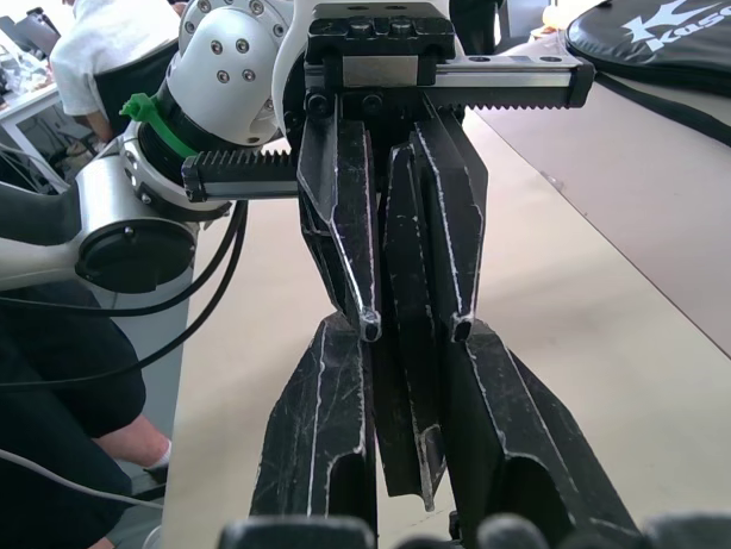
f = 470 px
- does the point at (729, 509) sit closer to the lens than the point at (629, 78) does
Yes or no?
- yes
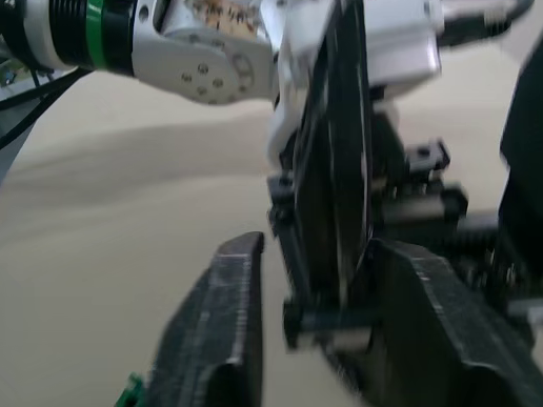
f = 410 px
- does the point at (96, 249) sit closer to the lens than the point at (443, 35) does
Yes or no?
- no
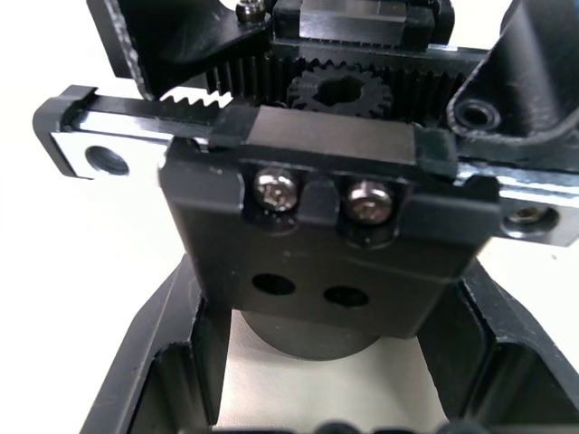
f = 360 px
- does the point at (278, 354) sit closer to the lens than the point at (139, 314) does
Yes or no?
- no
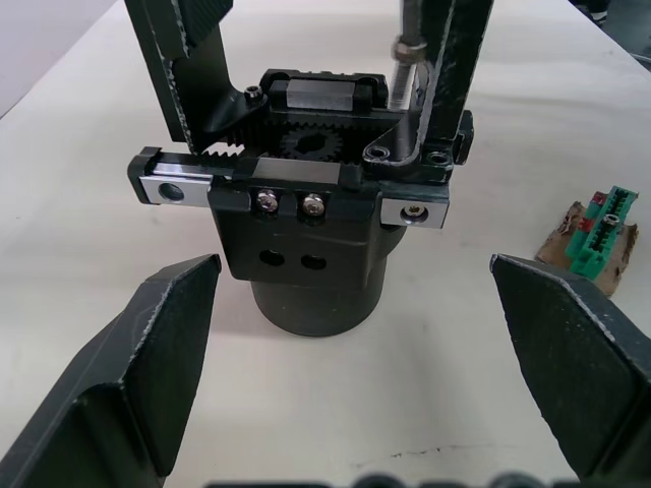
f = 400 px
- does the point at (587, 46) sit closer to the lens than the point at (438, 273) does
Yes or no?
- no
